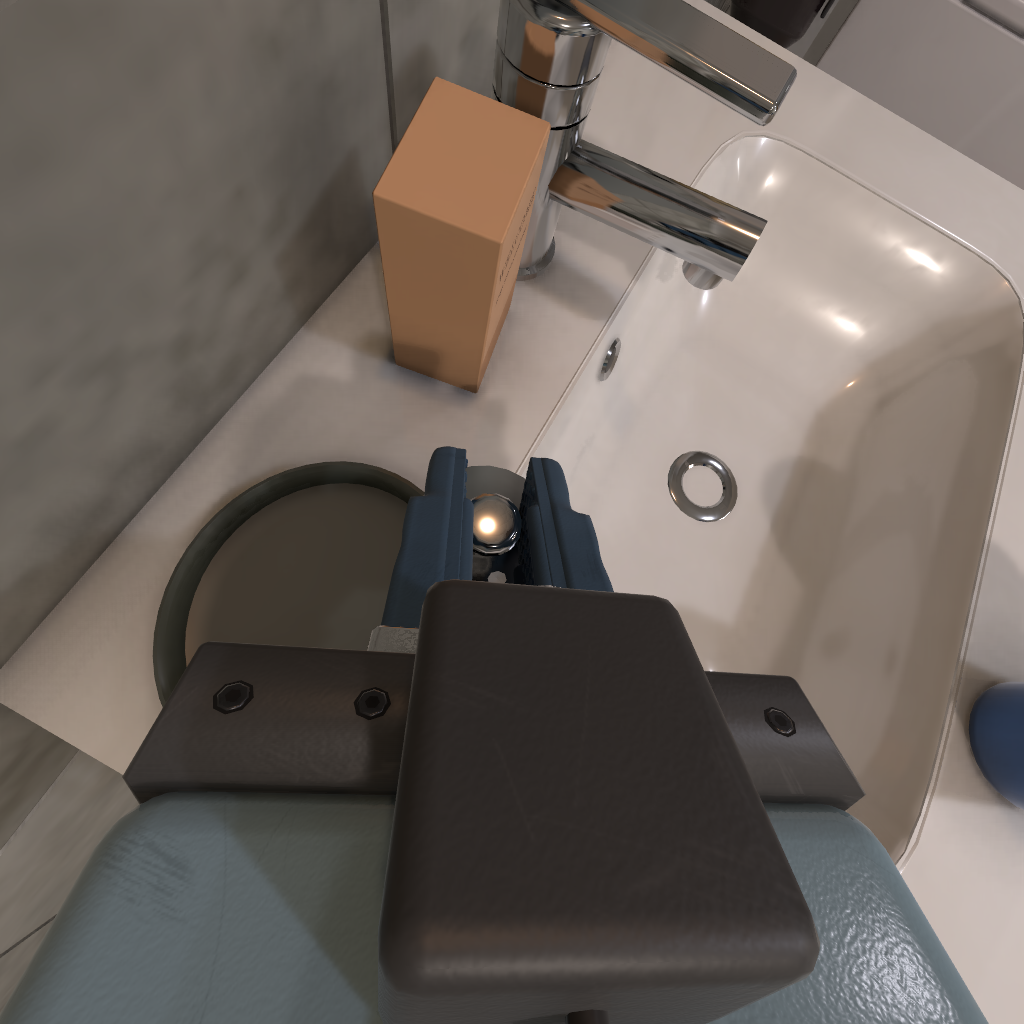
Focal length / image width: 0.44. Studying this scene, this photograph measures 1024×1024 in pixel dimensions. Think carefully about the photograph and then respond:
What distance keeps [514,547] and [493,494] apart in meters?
0.025

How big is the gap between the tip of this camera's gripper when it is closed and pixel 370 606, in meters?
0.092

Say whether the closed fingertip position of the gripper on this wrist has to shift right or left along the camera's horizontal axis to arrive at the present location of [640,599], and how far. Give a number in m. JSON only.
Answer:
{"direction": "right", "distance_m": 0.022}

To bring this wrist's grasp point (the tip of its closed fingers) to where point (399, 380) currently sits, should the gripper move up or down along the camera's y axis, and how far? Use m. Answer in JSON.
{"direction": "up", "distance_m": 0.060}

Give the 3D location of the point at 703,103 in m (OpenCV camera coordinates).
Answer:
(0.137, -0.291, 0.339)

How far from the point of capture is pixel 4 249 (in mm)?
118

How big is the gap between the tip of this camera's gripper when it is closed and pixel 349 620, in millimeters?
99

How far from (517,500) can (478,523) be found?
0.095 ft

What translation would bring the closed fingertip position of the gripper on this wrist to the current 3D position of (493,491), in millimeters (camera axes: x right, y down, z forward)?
(0, 0, 13)

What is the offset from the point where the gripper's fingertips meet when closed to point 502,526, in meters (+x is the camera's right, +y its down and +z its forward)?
(0.003, 0.012, -0.010)

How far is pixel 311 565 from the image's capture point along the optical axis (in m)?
0.212

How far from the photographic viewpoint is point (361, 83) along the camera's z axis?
0.194 meters

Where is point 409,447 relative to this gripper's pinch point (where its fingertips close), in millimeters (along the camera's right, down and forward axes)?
(-45, -24, 79)

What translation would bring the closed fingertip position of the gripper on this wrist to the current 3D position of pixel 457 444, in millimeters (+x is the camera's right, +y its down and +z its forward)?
(-21, -27, 84)

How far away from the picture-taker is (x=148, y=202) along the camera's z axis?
143mm

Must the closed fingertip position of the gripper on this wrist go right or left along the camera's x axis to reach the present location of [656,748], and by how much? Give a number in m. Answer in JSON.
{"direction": "right", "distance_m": 0.019}

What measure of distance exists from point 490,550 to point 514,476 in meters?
0.039

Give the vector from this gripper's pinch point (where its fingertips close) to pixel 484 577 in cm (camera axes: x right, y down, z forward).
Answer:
(-0.3, 3.0, 0.5)

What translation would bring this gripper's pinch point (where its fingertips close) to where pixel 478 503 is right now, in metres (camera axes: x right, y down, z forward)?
(-0.004, 0.005, -0.009)

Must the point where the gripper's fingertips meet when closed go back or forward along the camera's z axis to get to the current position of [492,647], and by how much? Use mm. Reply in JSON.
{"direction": "back", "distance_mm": 109}
